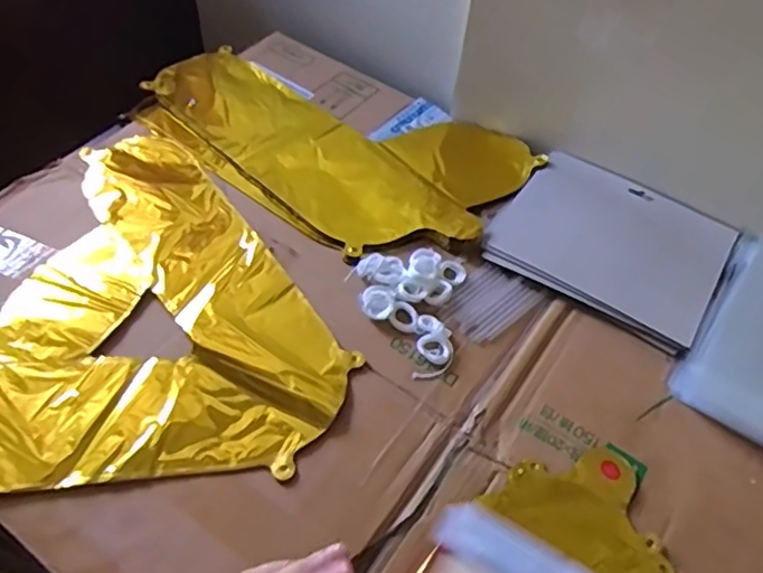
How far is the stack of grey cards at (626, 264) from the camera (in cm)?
62.6
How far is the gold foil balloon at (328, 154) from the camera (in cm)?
69.7
